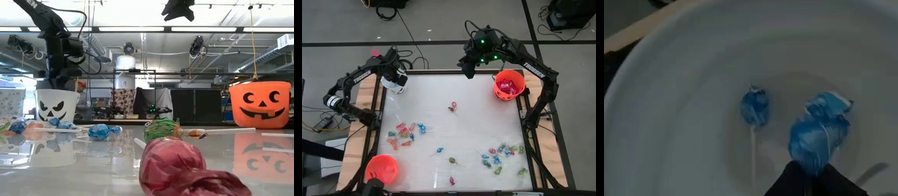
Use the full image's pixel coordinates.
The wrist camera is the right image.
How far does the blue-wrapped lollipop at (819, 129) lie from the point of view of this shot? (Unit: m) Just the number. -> 0.096
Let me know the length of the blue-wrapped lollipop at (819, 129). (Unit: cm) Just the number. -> 3.3
